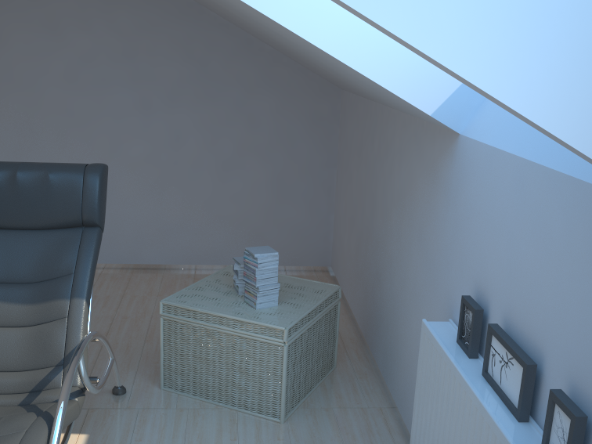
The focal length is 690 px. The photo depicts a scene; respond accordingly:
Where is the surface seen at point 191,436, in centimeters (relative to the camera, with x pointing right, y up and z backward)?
(-50, -102, -327)

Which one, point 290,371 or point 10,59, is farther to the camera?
point 10,59

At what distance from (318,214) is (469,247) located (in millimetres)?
3195

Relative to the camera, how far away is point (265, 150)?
18.2 ft

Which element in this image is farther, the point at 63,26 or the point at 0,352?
the point at 63,26

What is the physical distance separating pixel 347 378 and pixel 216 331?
2.94 ft

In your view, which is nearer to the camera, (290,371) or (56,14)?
(290,371)

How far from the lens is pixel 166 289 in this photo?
5243 millimetres

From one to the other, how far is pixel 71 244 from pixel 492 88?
2.31 m

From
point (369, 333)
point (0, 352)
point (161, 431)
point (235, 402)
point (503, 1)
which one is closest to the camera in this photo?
point (503, 1)

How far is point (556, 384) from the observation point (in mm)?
1880

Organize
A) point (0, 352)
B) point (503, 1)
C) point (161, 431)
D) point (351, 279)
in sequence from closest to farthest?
point (503, 1) → point (0, 352) → point (161, 431) → point (351, 279)

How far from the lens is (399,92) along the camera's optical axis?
2.65m

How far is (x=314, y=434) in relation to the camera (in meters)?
3.34

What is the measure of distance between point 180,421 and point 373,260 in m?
1.51

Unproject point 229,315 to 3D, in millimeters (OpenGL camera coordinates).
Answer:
(-332, -466, -3423)

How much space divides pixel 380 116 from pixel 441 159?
123 centimetres

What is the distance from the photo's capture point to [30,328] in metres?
2.95

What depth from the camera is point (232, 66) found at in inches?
212

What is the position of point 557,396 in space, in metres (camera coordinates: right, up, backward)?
(0.66, -0.44, -1.76)

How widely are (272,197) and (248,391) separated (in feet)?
7.97

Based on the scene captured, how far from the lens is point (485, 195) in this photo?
2425 millimetres

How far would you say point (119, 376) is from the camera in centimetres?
354
